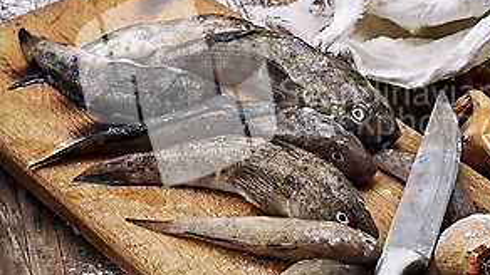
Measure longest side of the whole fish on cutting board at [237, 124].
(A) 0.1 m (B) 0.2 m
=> B
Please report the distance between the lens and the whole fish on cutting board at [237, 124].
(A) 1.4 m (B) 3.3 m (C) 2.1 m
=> A
